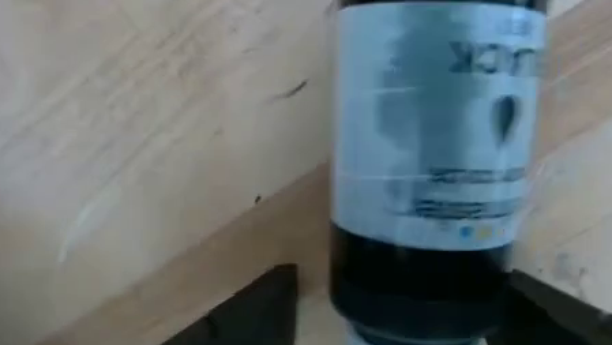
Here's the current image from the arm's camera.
distance from camera to the spot at pixel [17, 27]?
Roughly 0.102 m.
Am I right that the spot at pixel [165, 29] is closer to the camera than the dark bottle at [439, 150], or not? (Y/N)
N.
Estimate the camera's range to the spot at pixel [252, 145].
Roughly 0.105 m.
How much distance separates the camera from the spot at pixel [252, 171]?
Roughly 0.106 m.
is the spot at pixel [464, 206] nearer to camera compared to the spot at pixel [120, 18]
(Y/N)
Y.
What distance is there between the dark bottle at [439, 150] and the spot at pixel [252, 171]?
Roughly 0.049 m.
Find the real distance, not the image one, between the spot at pixel [464, 206] and the spot at pixel [120, 18].
Roughly 0.082 m.
